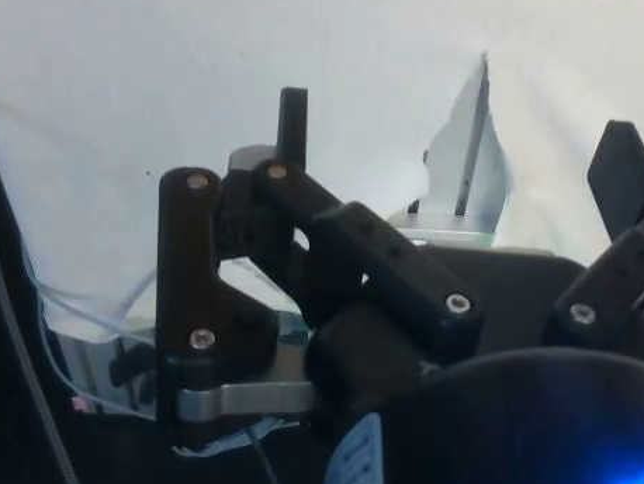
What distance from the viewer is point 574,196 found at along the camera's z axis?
2.260ft

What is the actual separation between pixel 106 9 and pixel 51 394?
1.780 feet

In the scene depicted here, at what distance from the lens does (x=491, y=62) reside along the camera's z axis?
602mm

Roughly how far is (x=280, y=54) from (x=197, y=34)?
0.193 ft

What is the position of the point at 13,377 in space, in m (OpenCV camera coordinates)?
(-0.371, 0.163, 1.046)

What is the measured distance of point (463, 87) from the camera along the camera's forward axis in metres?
0.621

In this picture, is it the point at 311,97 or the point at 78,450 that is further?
the point at 78,450

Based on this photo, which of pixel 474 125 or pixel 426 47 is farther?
pixel 474 125

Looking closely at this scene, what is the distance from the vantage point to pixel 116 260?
78.0cm

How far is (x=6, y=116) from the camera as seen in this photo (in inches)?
26.08

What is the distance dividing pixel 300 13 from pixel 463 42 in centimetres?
11.5

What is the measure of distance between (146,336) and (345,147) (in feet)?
1.016

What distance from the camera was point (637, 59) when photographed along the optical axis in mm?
596

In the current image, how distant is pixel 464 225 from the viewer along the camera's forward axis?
28.29 inches

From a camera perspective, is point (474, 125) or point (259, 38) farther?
point (474, 125)

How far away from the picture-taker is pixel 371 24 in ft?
1.924

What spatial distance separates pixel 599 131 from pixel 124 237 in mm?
406

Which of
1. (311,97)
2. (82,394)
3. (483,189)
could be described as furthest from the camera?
(82,394)

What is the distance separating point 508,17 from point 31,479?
74.2 cm

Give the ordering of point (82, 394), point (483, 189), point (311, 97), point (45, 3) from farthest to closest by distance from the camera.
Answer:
1. point (82, 394)
2. point (483, 189)
3. point (311, 97)
4. point (45, 3)

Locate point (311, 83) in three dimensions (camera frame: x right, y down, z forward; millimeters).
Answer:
(-8, -116, 625)

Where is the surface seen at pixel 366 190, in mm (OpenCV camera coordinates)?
(36, -42, 698)

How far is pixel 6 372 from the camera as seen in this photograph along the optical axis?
1050 mm
